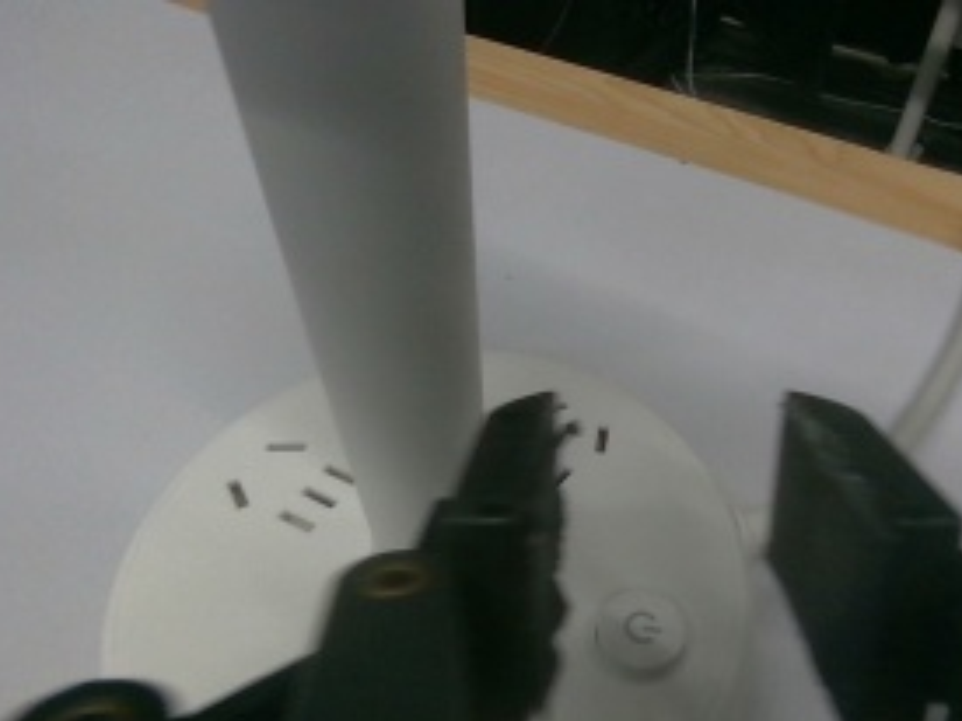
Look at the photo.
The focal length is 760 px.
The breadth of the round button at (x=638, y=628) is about 0.6 in.
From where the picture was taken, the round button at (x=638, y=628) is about 5.1 in away.
